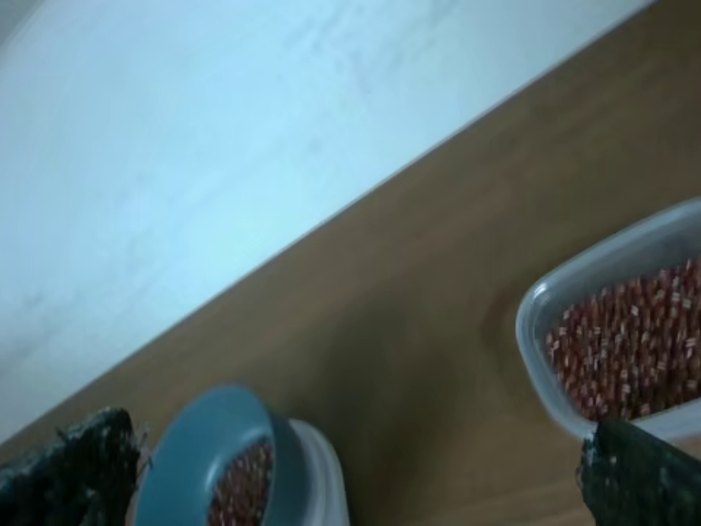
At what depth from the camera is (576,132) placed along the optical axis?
459 mm

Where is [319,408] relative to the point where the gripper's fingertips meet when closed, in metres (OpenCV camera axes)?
(-0.035, 0.113, 0.389)

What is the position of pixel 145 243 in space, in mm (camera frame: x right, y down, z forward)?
(-268, -26, 627)

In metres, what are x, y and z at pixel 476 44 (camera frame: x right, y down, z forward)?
(0.133, -0.230, 0.491)

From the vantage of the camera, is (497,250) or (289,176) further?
(289,176)

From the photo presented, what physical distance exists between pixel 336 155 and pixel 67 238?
35.5 centimetres

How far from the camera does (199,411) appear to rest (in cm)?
44.1

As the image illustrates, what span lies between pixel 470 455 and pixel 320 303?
258mm

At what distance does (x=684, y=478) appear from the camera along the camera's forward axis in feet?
0.218

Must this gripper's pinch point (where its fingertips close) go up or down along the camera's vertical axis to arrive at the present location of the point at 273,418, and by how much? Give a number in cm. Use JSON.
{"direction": "down", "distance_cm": 9.0}

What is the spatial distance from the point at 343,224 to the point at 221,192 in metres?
0.157

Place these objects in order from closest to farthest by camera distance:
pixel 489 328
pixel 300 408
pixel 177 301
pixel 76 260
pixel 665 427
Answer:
1. pixel 665 427
2. pixel 489 328
3. pixel 300 408
4. pixel 76 260
5. pixel 177 301

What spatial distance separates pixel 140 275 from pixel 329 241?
0.273 metres

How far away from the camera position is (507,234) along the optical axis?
44.9 cm

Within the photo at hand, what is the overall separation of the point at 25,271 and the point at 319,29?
494mm

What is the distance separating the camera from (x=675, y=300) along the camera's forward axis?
0.292 m

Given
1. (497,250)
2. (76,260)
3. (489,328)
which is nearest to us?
(489,328)

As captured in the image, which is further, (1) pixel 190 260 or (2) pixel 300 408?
(1) pixel 190 260

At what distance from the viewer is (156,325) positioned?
747 millimetres

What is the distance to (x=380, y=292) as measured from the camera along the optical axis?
0.513 m

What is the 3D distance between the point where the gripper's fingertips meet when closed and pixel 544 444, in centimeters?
29.4

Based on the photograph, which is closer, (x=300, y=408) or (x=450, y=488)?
(x=450, y=488)

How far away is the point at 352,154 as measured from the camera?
22.40 inches

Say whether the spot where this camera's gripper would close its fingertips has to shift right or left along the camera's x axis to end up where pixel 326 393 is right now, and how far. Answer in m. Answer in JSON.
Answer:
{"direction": "left", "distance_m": 0.027}

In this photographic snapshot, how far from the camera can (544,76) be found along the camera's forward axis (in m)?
0.525

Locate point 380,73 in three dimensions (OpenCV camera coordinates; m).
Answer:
(0.032, -0.201, 0.500)

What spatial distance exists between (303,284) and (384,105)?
237mm
